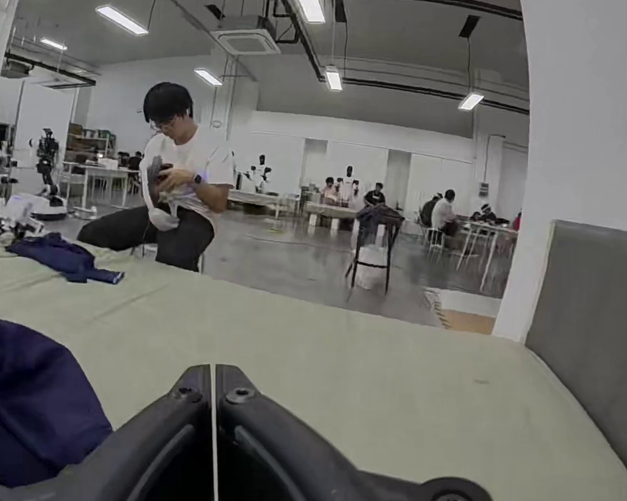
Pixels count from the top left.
The spot at pixel (453,445) lies at roughly eighteen inches from the camera.
The spot at pixel (144,300) lies at roughly twenty-nine inches from the camera.
The spot at pixel (442,300) lies at roughly one hundred twenty-three inches from the camera.
The spot at pixel (342,291) lies at roughly one hundred twenty-one inches from the camera.
The spot at pixel (215,350) lies at roughly twenty-four inches from the camera.
The spot at pixel (290,376) lies at roughly twenty-three inches from the camera.
Along the camera's viewing axis, the spot at pixel (377,425) is nineteen inches out.
